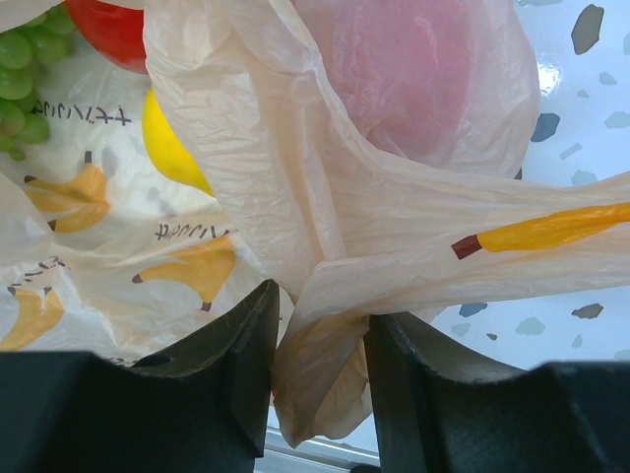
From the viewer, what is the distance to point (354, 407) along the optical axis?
0.444 feet

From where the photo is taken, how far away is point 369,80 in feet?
0.556

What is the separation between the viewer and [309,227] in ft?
0.396

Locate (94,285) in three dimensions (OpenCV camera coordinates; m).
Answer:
(-0.121, 0.023, 0.203)

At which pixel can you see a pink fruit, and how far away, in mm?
(404, 69), 170 mm

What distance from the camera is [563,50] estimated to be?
7.15 inches

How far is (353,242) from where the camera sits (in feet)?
0.416

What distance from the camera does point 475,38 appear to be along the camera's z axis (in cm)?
16.7

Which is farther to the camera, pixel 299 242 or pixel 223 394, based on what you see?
pixel 299 242

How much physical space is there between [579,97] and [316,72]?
0.148 m

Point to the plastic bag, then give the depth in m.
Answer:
[295, 148], 0.115 m

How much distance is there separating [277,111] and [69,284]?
0.509 feet

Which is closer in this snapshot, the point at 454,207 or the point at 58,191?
the point at 454,207

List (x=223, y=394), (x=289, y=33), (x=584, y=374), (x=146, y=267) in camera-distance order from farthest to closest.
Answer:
1. (x=146, y=267)
2. (x=289, y=33)
3. (x=223, y=394)
4. (x=584, y=374)

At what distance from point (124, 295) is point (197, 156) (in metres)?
0.128

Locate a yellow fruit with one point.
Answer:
(167, 138)

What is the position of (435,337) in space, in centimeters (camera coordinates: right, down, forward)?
(2.7, 2.3, 9.4)

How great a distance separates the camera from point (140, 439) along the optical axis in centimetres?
4.6

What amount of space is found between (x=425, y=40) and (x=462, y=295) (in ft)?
0.390

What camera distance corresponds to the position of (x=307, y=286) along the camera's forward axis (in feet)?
0.367

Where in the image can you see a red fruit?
(113, 25)
